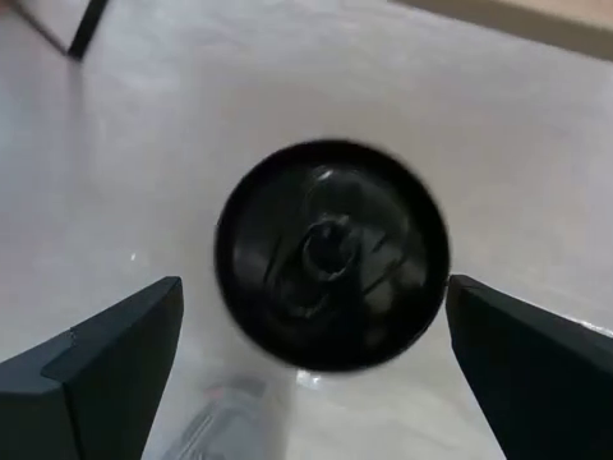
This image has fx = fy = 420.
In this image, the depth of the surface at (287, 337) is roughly 9.8 centimetres.
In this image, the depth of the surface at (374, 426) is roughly 24.2 centimetres.
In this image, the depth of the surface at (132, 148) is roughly 26.5 centimetres.
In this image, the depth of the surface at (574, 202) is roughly 27.3 centimetres.
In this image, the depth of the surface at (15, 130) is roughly 26.6 centimetres.
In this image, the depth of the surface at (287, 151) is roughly 10.1 centimetres.
